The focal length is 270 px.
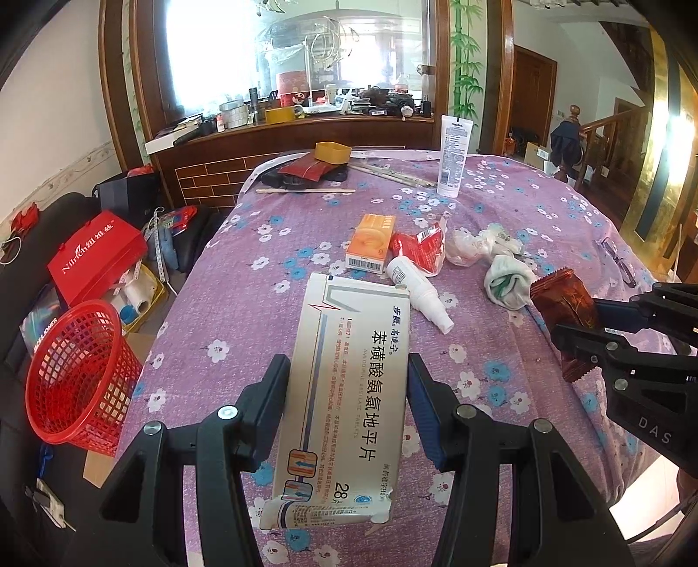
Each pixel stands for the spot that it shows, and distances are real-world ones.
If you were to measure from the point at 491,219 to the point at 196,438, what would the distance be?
1.596 ft

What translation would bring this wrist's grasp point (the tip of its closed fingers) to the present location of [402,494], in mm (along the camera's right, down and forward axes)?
(38, 106, 13)

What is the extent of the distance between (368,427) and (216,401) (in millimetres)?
163

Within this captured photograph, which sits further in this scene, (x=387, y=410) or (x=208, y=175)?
(x=208, y=175)

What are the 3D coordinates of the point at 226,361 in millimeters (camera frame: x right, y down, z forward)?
(-115, 68, 231)

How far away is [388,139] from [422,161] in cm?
28.1

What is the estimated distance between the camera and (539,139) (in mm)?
3148

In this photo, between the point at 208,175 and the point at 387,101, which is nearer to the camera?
the point at 387,101

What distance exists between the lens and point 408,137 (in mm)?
821

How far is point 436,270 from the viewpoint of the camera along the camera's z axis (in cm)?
30.2

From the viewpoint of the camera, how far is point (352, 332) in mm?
118

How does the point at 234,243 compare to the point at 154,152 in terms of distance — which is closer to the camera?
the point at 234,243

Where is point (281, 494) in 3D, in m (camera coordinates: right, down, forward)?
(-0.027, 0.083, 0.084)

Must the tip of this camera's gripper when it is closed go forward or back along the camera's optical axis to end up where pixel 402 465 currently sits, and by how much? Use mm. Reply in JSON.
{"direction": "forward", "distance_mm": 32}

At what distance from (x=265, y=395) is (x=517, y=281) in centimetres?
26.7

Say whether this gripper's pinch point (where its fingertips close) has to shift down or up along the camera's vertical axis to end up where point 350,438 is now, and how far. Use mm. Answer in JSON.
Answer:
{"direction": "down", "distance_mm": 26}

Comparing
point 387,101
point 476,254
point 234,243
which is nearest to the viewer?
point 476,254

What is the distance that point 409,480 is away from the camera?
15.2cm

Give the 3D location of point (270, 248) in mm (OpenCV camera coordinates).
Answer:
(-108, -58, 362)

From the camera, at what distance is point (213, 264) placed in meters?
0.333

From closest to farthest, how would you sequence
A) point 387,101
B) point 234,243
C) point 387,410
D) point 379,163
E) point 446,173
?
point 387,410 < point 234,243 < point 446,173 < point 379,163 < point 387,101

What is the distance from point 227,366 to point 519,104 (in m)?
5.240

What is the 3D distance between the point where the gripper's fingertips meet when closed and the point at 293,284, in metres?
0.191

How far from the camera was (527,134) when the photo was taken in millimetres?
3170

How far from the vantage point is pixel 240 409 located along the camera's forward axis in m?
0.080

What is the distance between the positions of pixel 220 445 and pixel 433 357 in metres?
0.205

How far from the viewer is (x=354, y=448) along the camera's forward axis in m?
0.096
